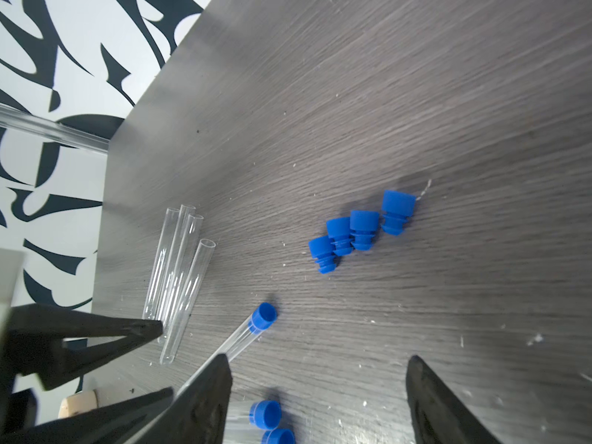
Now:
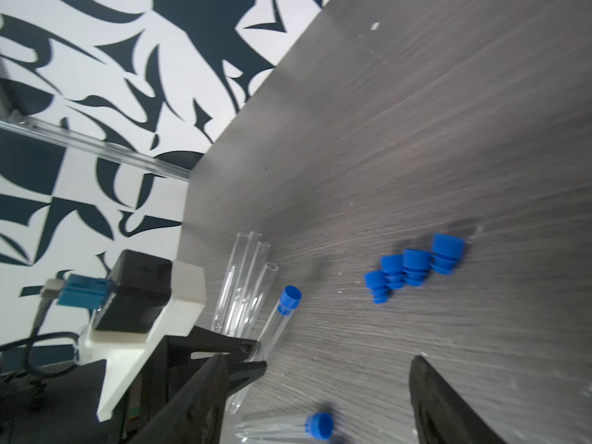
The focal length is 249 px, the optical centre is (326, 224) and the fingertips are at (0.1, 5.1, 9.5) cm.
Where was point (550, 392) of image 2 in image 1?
[496, 346]
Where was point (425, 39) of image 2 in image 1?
out of view
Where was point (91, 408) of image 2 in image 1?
out of view
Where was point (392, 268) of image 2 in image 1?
[338, 232]
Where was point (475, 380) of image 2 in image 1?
[425, 342]
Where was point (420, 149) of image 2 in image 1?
[368, 99]
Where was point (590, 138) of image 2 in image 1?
[539, 78]
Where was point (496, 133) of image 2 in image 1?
[446, 77]
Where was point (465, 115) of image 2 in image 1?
[415, 58]
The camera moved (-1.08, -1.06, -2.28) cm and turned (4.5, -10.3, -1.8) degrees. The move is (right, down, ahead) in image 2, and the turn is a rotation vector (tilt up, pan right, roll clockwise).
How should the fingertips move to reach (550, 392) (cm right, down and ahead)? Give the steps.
Match in image 1: (496, 346)
Lens distortion: small
Corrected for the turn = (496, 346) rotated by (-4.5, 10.3, 1.8) degrees = (578, 402)
Shift in x = 578 - 550 = 28 px
Pixels from centre = 578 - 326 = 252 px
Depth = (focal length * move right - pixels from centre * move ahead) / shift = (249 * (-1.08) - 252 * (-2.28)) / 28 = (-268.92 - (-574.56)) / 28 = 305.64 / 28 = 10.9 cm
Right of the camera ≈ 9.9 cm
Down from the camera ≈ 6.9 cm
From the fingertips = (right, down, depth) - fingertips = (9.9, 6.9, 10.9) - (0.1, 5.1, 9.5) = (9.8, 1.8, 1.4) cm
Is that point where the fingertips would close? no
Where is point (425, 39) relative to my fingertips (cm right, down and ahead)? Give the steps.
Match in image 1: out of view, so can't triangulate
Depth by eye ≈ 20.1 cm
Right of the camera ≈ 8.0 cm
Down from the camera ≈ -14.0 cm
From the fingertips = (right, down, depth) - fingertips = (8.0, -14.0, 20.1) - (0.1, 5.1, 9.5) = (7.9, -19.1, 10.6) cm
Is that point where the fingertips would close? no
